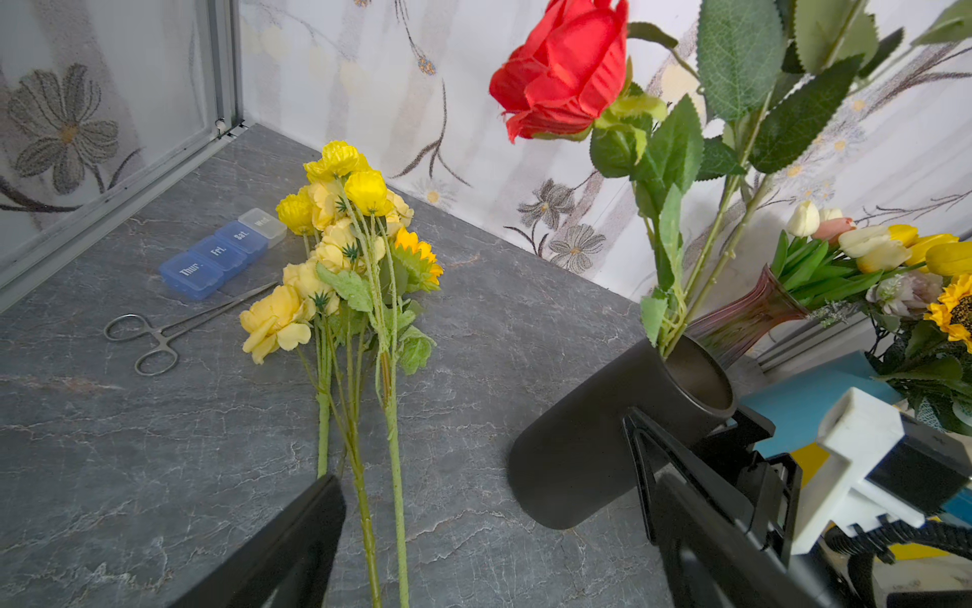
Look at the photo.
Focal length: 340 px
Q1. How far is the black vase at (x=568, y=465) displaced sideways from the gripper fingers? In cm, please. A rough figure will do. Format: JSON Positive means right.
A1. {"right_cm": 6}

